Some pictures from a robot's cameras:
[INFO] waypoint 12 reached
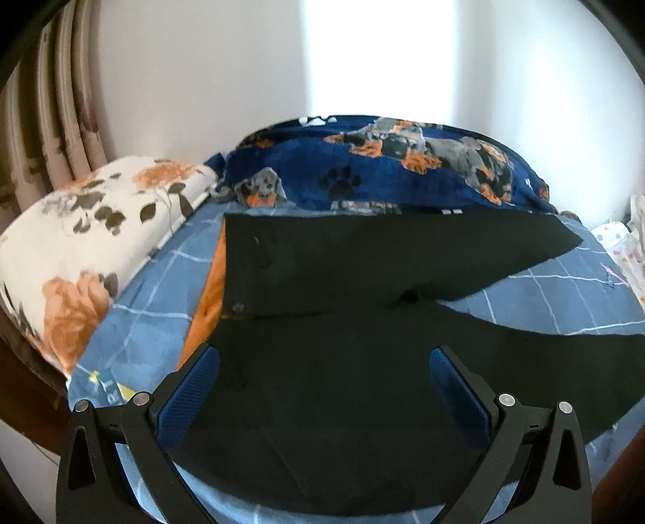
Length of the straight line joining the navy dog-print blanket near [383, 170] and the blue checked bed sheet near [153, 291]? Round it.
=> around 45cm
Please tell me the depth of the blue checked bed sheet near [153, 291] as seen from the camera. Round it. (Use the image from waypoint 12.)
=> around 32cm
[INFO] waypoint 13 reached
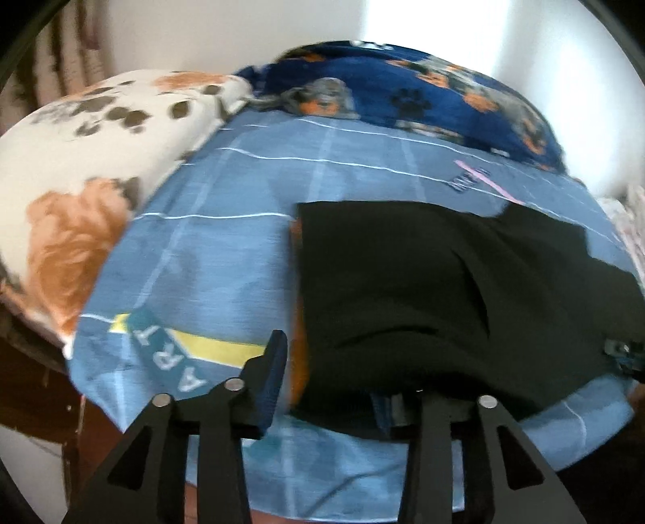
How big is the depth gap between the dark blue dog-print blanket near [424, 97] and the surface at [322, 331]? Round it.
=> around 22cm
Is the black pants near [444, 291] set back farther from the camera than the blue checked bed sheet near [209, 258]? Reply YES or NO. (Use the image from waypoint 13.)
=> NO
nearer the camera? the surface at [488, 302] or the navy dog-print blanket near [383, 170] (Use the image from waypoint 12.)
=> the surface at [488, 302]
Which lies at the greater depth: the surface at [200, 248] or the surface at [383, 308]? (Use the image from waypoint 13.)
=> the surface at [200, 248]
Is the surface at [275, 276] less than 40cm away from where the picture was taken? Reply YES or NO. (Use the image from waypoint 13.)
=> YES
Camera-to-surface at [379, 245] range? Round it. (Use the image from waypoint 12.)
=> around 36cm
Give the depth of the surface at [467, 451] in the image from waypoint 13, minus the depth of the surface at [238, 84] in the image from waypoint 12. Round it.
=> -41cm
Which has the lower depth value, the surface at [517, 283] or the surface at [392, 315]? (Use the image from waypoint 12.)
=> the surface at [392, 315]
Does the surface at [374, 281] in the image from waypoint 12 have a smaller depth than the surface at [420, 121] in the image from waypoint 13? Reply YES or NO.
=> YES
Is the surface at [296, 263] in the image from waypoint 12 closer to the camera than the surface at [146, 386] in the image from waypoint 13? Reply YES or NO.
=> NO
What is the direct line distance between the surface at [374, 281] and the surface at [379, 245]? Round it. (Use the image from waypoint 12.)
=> around 8cm
